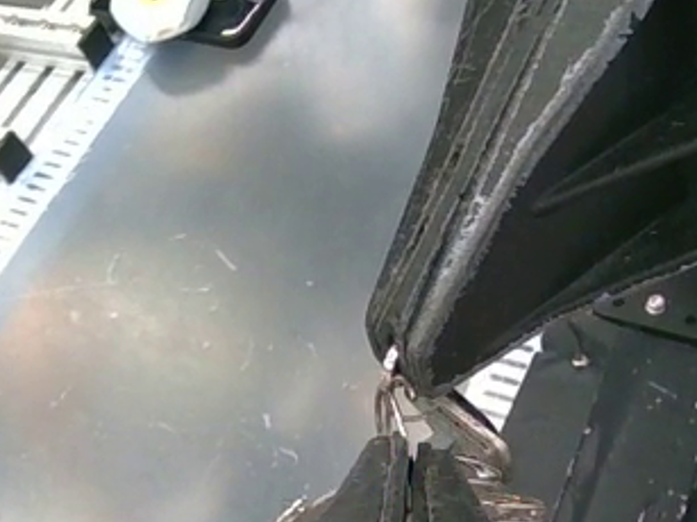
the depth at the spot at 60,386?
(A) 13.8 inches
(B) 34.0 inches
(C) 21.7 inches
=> (C)
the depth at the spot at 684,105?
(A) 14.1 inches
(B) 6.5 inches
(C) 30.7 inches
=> (B)
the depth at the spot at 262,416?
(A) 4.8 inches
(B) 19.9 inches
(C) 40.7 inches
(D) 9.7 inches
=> (B)
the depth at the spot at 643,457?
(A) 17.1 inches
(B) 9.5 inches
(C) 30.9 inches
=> (A)
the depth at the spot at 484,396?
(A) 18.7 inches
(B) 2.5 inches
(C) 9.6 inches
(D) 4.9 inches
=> (A)
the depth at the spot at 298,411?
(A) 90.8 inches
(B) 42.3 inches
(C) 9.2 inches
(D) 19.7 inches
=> (D)
